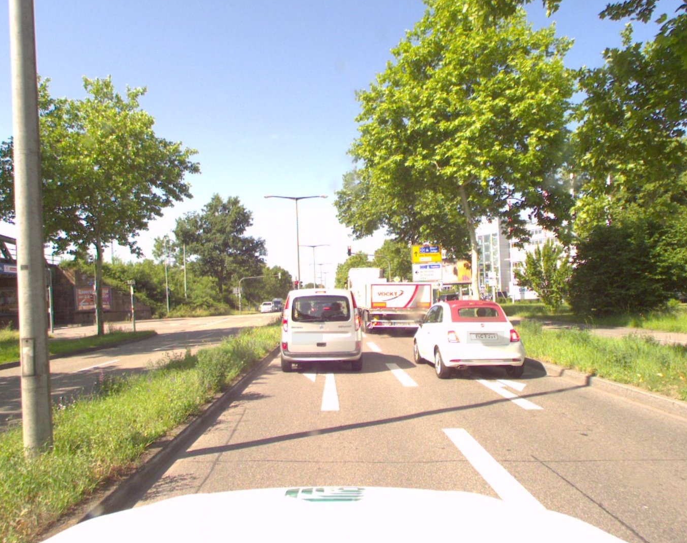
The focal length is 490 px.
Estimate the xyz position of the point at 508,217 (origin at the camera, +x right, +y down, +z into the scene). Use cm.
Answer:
(780, -246, 2422)

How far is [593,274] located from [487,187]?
8335 millimetres

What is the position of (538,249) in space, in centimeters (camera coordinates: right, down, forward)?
(1253, -133, 3295)

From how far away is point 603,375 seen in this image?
848 cm

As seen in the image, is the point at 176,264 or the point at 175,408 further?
the point at 176,264

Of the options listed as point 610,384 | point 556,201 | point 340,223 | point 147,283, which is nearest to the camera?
point 610,384

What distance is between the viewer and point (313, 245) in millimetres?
77629

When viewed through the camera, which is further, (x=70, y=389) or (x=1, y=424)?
(x=70, y=389)

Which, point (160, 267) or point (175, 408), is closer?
point (175, 408)

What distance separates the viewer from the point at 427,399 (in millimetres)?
7431

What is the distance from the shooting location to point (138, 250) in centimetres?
2865

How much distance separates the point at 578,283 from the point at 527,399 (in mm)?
19612

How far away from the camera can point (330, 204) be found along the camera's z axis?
116 ft

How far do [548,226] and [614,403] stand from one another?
16.1 m

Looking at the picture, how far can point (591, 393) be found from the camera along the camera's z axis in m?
7.87

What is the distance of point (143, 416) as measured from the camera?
17.4 ft

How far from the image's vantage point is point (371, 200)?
34.3 meters

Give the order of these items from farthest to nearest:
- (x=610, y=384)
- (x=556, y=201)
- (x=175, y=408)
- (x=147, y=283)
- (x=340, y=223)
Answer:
(x=147, y=283)
(x=340, y=223)
(x=556, y=201)
(x=610, y=384)
(x=175, y=408)

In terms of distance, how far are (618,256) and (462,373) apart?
17.0 meters

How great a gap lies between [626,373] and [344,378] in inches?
188

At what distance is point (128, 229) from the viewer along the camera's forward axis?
2893cm

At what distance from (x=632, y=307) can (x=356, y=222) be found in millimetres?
17205

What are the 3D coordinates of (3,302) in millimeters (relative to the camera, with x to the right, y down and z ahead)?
(-35429, 3194, 49443)
